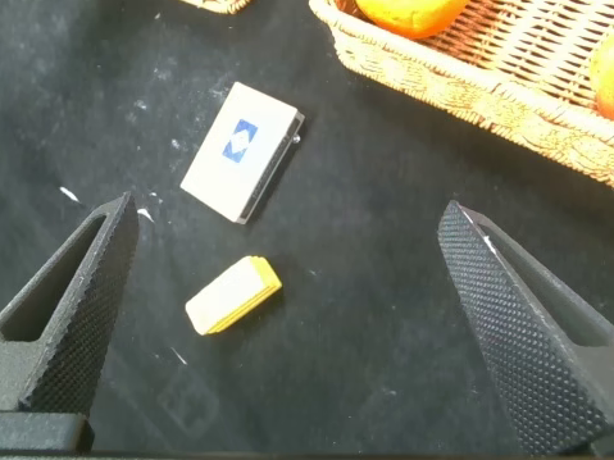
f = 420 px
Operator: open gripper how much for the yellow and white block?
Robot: roughly 0.033 m
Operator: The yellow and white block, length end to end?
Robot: roughly 0.070 m
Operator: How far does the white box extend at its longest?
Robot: roughly 0.097 m
